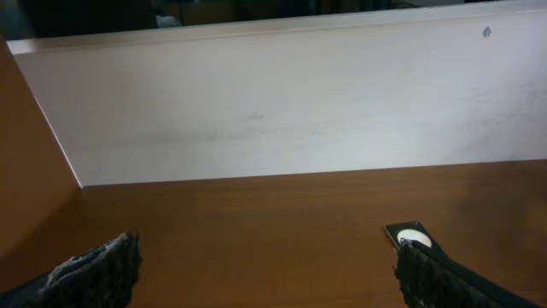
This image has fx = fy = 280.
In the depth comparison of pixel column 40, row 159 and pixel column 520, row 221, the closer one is pixel column 520, row 221.
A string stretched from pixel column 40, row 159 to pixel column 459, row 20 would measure 100.7 cm.
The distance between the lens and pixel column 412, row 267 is 9.1 cm.
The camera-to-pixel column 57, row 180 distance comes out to 69.7 cm.
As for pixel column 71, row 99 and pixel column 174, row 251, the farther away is pixel column 71, row 99.
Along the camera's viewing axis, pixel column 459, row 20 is 59.8 cm out.
